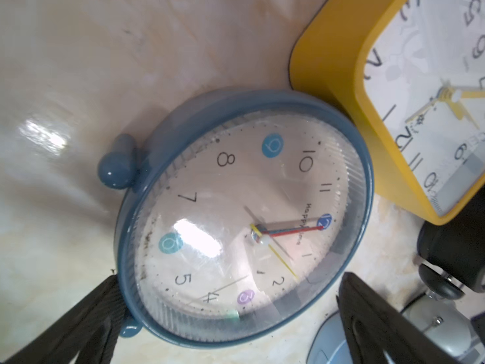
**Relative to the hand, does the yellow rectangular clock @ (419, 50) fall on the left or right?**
Right

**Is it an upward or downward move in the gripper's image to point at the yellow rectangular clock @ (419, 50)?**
Up

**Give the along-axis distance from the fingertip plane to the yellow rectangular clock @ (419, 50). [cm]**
4.4 cm

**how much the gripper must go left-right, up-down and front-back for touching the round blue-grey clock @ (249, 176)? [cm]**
0.9 cm to the right, then 4.1 cm up, then 1.9 cm forward

